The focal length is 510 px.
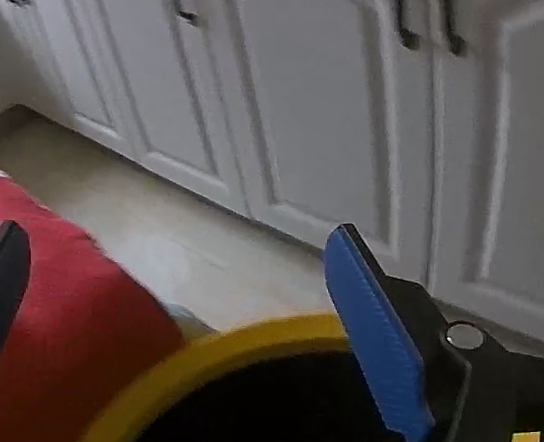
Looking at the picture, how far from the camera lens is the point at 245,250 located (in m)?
1.146

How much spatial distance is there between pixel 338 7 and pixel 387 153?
21.7 cm

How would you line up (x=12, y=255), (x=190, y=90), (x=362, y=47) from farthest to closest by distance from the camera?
(x=190, y=90), (x=362, y=47), (x=12, y=255)

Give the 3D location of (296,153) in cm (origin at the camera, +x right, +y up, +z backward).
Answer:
(4.1, 11.1, -84.3)

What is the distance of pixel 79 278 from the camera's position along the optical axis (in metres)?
0.330

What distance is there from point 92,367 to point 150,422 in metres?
0.056

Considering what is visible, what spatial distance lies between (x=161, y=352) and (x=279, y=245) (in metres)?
0.808

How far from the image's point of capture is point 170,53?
901 millimetres

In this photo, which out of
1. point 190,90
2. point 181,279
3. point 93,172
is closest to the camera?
point 190,90

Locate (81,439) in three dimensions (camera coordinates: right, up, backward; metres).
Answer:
(-0.110, -0.143, -0.286)

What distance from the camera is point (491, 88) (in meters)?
0.533

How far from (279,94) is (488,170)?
34.4 centimetres

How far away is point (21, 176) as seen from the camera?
1526 mm

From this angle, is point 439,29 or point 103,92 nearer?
point 439,29

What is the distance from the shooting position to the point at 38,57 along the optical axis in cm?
136.2

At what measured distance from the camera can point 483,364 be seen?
84 millimetres

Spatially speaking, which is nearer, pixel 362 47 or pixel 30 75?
pixel 362 47

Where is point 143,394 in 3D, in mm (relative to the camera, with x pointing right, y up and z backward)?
(-78, -116, -315)

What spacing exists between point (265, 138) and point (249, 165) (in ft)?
0.309

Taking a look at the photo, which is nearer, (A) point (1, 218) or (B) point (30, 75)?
(A) point (1, 218)

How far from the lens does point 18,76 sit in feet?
5.173

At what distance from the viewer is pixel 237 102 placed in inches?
33.68

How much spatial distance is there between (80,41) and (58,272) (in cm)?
96.7
